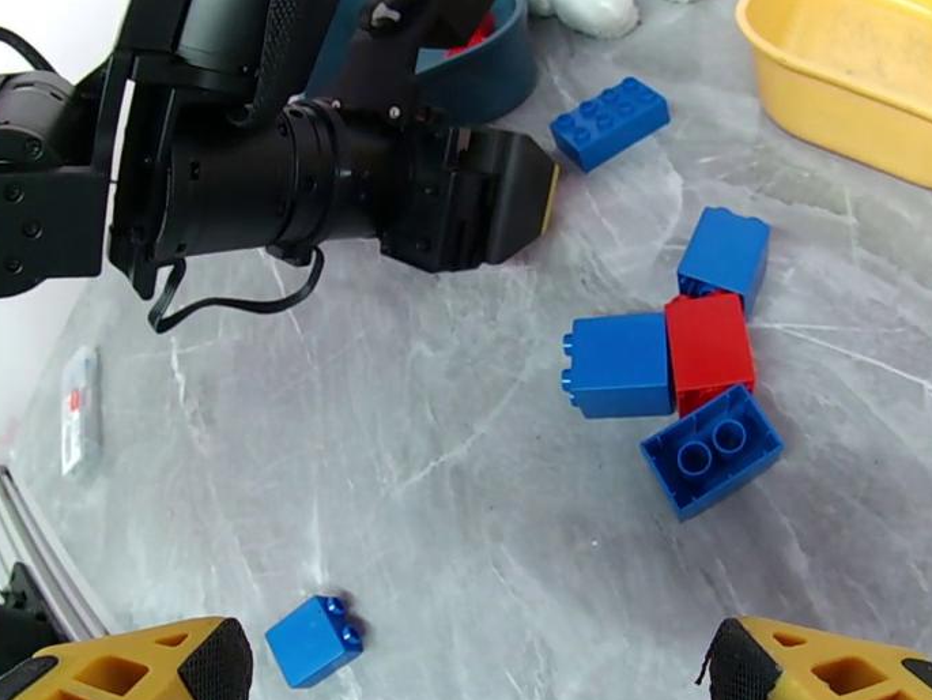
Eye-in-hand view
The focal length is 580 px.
Slicing the image top to bottom at a point between the red lego near [706, 327] and the side-lying blue lego near [314, 640], would the side-lying blue lego near [314, 640] be in the right or left half?
left
Looking from the camera, where would a wedge on the side-lying blue lego near [314, 640] stop it from drifting sideways into the red lego near [706, 327], left or right?
right
